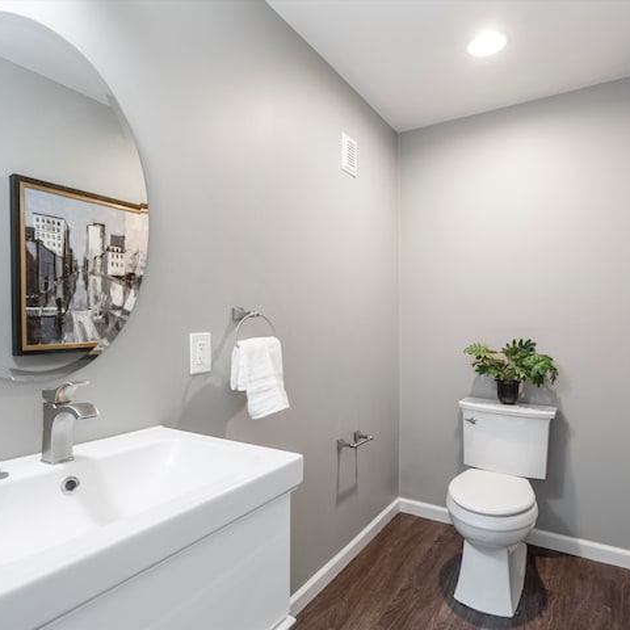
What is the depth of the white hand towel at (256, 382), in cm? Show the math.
Edge pixels: (259, 337), (259, 419)
True size ~ 27.5 cm
Size in the image = 419 - 337 = 82 px
Focal length ~ 460 px
Depth = focal length * true size / size in the image = 460 * 27.5 / 82 = 154.3 cm
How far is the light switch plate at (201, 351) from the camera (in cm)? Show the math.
Edge pixels: (199, 332), (200, 374)
True size ~ 13.5 cm
Size in the image = sqrt((200 - 199)**2 + (374 - 332)**2) = 42 px
Depth = focal length * true size / size in the image = 460 * 13.5 / 42 = 147.9 cm
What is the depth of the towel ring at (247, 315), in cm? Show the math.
Edge pixels: (234, 330), (275, 330)
True size ~ 14.7 cm
Size in the image = 275 - 234 = 41 px
Depth = focal length * true size / size in the image = 460 * 14.7 / 41 = 164.9 cm
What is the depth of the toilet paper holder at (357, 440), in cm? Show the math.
Edge pixels: (338, 451), (371, 435)
True size ~ 18.6 cm
Size in the image = sqrt((371 - 338)**2 + (451 - 435)**2) = 37 px
Depth = focal length * true size / size in the image = 460 * 18.6 / 37 = 231.2 cm
